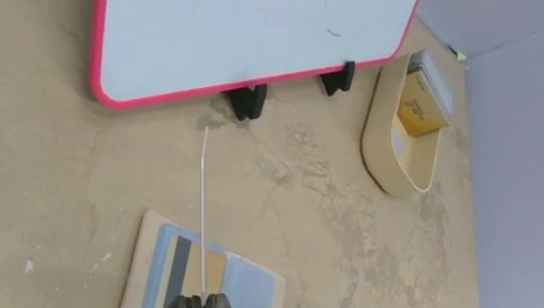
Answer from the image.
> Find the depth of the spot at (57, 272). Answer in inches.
12.5
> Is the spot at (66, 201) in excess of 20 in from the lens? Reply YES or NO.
NO
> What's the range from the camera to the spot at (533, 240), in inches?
31.8
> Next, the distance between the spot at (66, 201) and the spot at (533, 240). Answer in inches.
27.9
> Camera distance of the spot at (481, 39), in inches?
37.8
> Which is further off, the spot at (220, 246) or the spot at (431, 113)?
spot at (431, 113)
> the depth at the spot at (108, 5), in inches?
12.6
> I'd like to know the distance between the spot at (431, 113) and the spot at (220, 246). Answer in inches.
14.9
